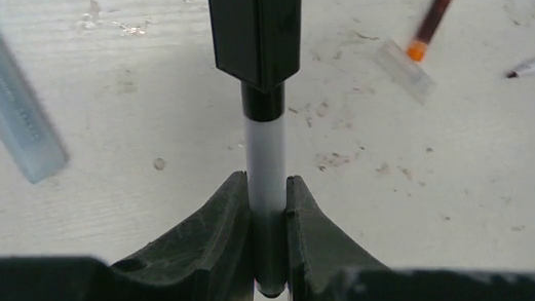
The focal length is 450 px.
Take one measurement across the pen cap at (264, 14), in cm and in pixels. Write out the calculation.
Physical size ≈ 1.6 cm
Edge pixels: (211, 14), (300, 14)
Size in the image = 300 - 211 = 89 px
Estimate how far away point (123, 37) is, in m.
0.238
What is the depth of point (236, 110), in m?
0.256
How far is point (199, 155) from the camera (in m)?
0.257
